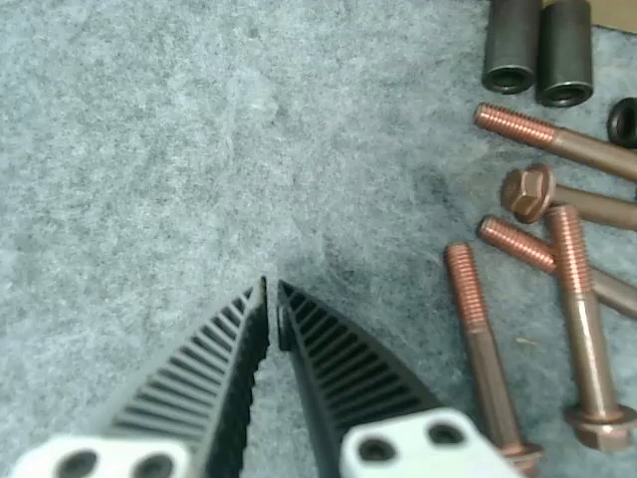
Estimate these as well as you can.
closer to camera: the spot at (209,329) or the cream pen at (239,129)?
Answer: Cream pen not found.
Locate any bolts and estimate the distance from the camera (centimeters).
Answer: (483,330), 13.6 cm
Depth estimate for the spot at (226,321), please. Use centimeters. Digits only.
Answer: 11.3
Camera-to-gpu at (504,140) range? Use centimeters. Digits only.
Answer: Not in the image.
